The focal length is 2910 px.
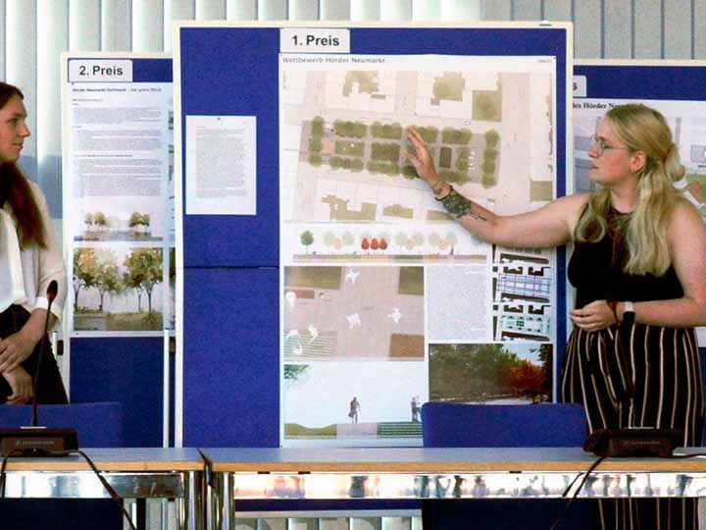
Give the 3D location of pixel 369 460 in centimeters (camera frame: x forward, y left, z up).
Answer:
(533, -3, -36)

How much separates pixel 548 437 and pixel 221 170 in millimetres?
2607

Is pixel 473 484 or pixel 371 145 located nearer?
pixel 473 484

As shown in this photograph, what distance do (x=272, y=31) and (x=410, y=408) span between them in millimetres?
1269

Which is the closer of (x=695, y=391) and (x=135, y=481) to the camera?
(x=135, y=481)

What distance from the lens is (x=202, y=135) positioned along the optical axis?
912 centimetres

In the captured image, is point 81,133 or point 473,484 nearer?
point 473,484

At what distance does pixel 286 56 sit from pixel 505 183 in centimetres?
81

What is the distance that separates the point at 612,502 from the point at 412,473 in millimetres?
3327

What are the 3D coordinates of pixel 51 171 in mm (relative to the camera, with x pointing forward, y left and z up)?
(11418, 1181, 367)

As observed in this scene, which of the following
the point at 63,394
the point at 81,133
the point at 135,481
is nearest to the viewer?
the point at 135,481

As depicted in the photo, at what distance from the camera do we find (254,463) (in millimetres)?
5202

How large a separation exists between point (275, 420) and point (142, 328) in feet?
3.26

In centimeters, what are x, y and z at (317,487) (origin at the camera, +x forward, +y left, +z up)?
(516, 6, -39)

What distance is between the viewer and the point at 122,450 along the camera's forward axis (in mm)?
6052

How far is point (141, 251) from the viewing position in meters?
9.91

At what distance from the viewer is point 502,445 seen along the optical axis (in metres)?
6.78

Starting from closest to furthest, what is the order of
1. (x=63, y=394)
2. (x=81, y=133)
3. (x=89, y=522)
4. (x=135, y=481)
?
(x=135, y=481) < (x=89, y=522) < (x=63, y=394) < (x=81, y=133)

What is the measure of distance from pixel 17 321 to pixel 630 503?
1823 mm

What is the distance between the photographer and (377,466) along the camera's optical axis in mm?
5180

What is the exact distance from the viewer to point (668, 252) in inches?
337

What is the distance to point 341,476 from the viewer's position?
5.16m

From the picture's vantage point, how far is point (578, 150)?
9.86 m
